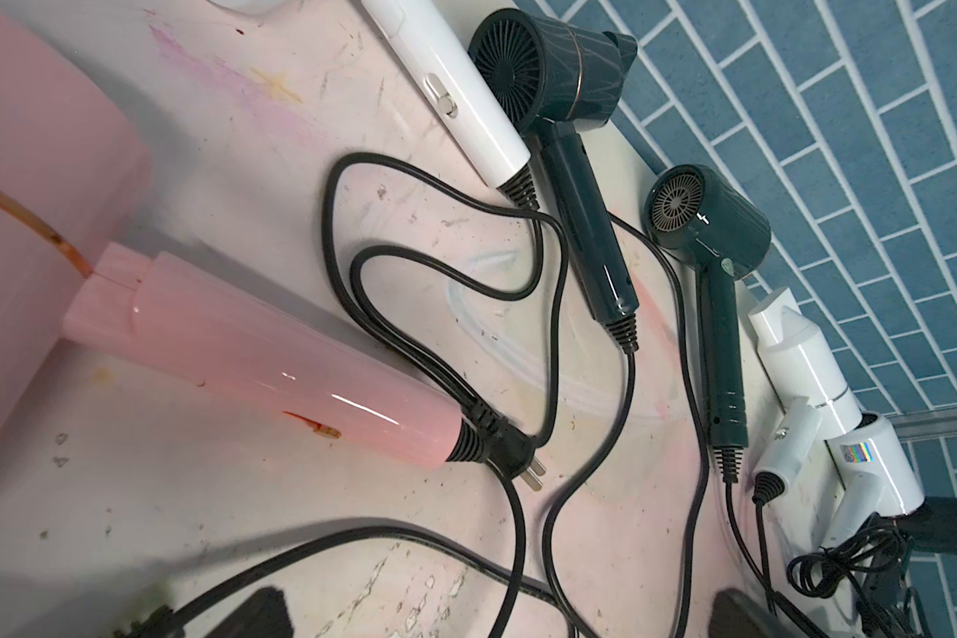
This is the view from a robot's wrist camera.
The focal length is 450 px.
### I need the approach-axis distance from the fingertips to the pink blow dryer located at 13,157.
Around 1.9 inches

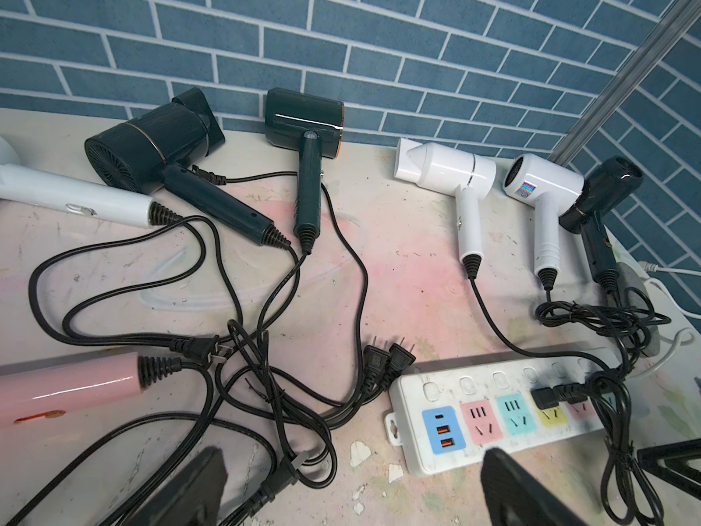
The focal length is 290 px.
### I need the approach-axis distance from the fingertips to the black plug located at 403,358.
Around 6.9 inches

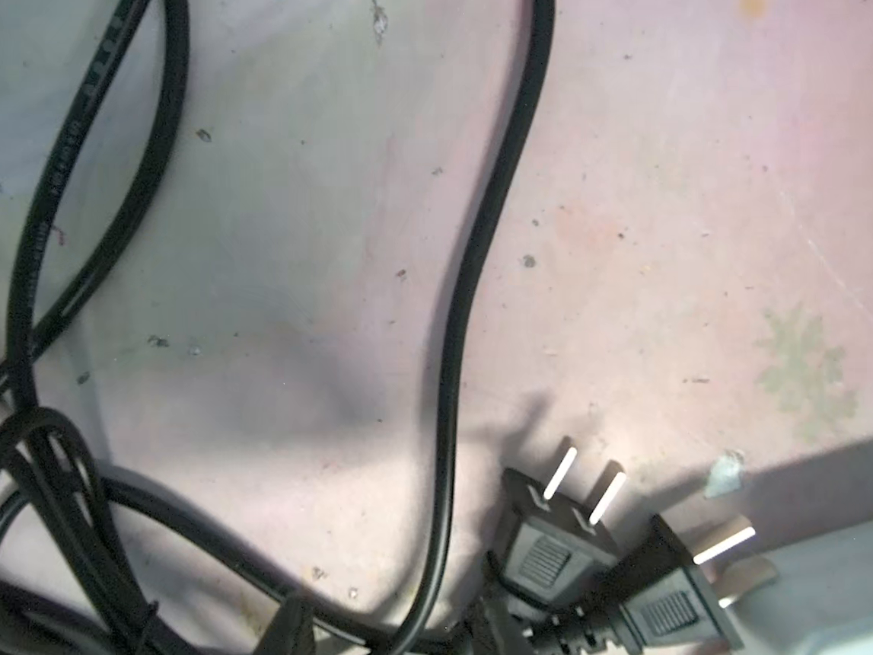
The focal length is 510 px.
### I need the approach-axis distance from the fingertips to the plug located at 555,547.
Around 0.9 inches

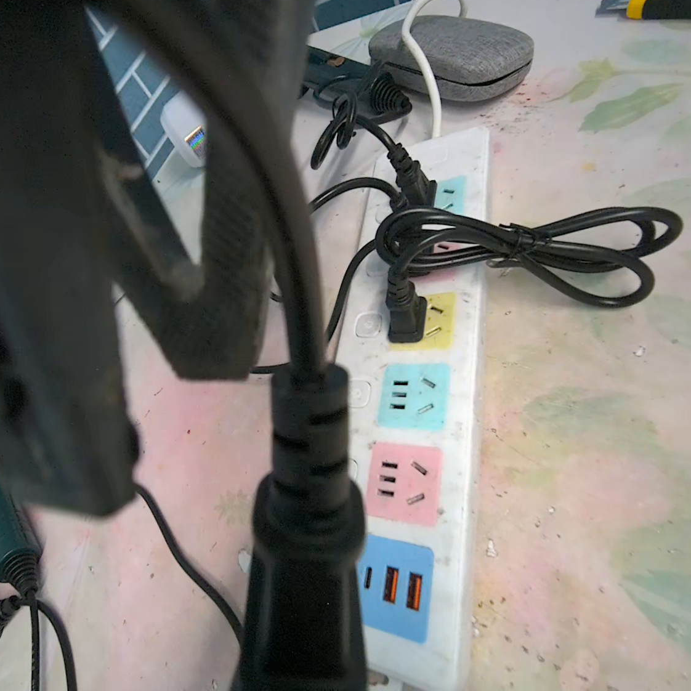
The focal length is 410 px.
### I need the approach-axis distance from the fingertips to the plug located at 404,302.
Around 5.4 inches

